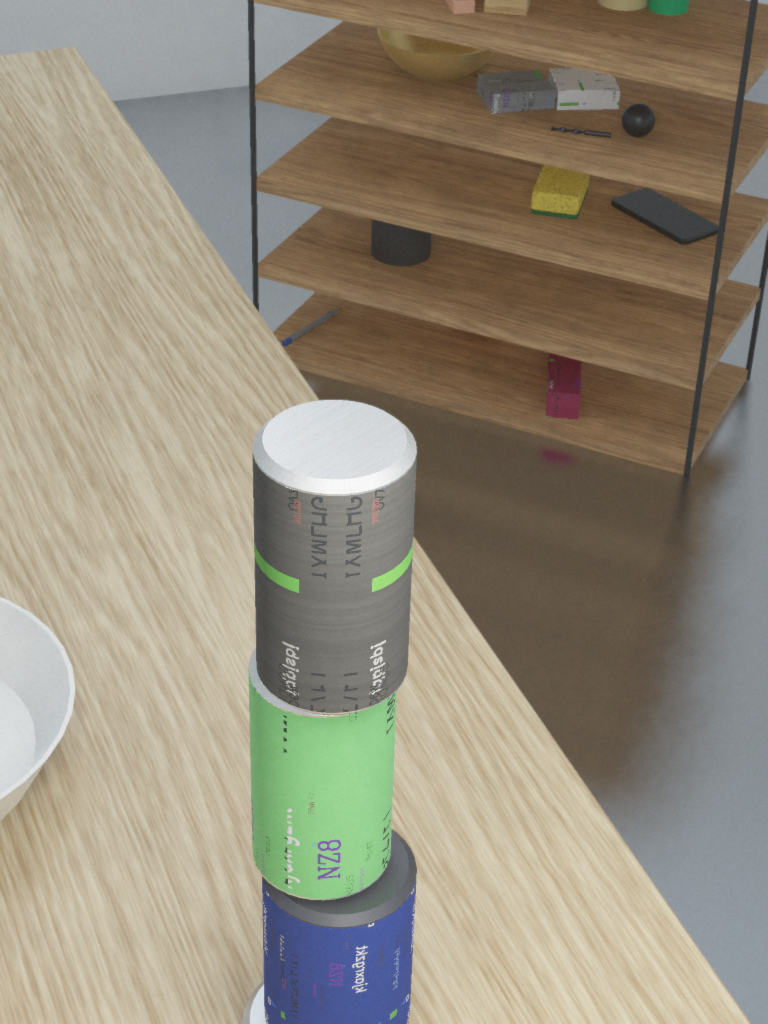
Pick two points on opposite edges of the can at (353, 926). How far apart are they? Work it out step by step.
Real size ≈ 7.2 cm
Edges: (263, 926), (413, 926)
Size in pixels = 413 - 263 = 150 px
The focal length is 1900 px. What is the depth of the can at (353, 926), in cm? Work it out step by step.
Depth = focal length * real size / size in pixels = 1900 * 7.2 / 150 = 91.2 cm
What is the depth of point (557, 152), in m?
2.37
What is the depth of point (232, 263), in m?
2.98
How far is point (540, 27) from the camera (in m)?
2.35
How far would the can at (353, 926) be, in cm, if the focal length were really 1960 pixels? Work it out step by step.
Depth = focal length * real size / size in pixels = 1960 * 7.2 / 150 = 94.1 cm
